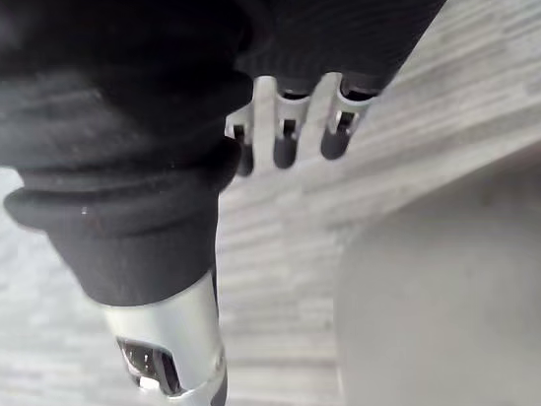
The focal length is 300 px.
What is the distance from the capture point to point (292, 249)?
0.69 metres

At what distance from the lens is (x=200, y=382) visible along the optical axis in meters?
0.07

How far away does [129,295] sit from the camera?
0.186 feet

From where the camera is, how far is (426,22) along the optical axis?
75mm

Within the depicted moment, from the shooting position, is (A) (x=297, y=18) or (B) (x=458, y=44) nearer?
(A) (x=297, y=18)

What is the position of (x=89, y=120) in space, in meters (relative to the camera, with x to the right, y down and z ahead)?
(-0.026, -0.012, 0.041)

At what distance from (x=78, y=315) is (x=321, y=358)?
954 mm

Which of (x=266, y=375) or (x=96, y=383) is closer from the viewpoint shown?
(x=266, y=375)

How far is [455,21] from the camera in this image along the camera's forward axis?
0.55 meters

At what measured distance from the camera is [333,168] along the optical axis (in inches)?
25.64

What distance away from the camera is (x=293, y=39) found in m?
0.07

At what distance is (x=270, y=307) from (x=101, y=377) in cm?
73.6

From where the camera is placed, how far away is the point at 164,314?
0.198 feet

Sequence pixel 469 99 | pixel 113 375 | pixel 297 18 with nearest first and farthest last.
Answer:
pixel 297 18 < pixel 469 99 < pixel 113 375

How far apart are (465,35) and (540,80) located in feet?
0.47

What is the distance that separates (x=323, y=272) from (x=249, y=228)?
213 millimetres

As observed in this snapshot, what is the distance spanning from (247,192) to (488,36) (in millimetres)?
557

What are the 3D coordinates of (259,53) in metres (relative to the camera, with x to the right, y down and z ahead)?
(-0.003, -0.035, 0.070)

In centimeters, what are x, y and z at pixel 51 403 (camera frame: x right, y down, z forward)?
(-86.3, 79.2, 114.8)

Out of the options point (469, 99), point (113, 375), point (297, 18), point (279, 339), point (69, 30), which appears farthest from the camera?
point (113, 375)

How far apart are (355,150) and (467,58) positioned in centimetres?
24.2

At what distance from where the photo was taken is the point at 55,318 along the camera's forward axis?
1181mm

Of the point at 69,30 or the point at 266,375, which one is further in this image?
the point at 266,375
